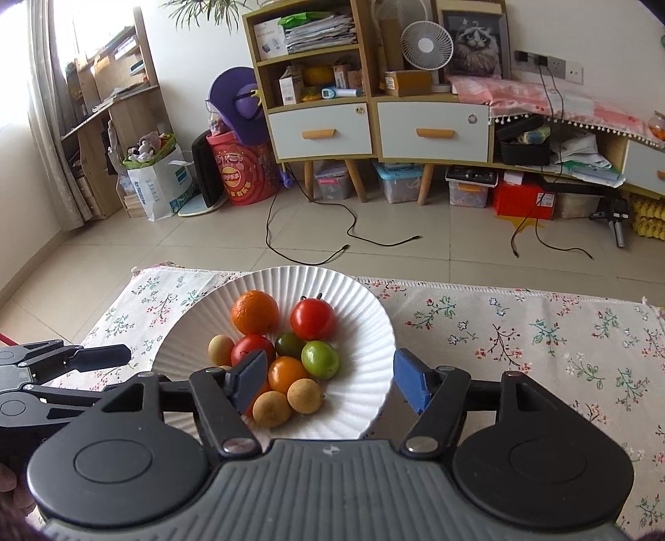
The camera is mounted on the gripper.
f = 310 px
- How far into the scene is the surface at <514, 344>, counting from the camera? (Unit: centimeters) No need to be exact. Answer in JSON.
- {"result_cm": 24}
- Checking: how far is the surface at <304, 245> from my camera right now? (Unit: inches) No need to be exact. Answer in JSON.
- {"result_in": 39}
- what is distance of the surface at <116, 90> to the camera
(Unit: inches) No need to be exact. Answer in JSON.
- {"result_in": 41}
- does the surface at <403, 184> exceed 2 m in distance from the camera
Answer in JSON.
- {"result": false}
